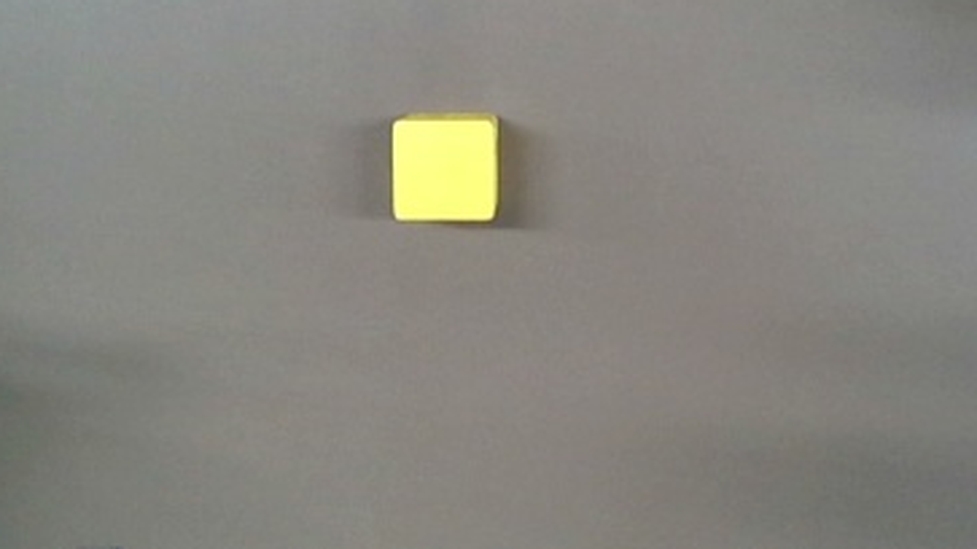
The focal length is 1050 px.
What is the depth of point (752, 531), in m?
0.57
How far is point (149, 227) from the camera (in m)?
0.57
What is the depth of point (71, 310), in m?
0.58
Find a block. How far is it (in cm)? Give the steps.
Pixel: (440, 149)
Endpoints: (446, 114), (446, 222)
Size in the image = 222 - 114 = 108 px
Real size ≈ 5.2 cm
Depth = focal length · real size / size in the image = 1050 · 5.2 / 108 = 50.6 cm
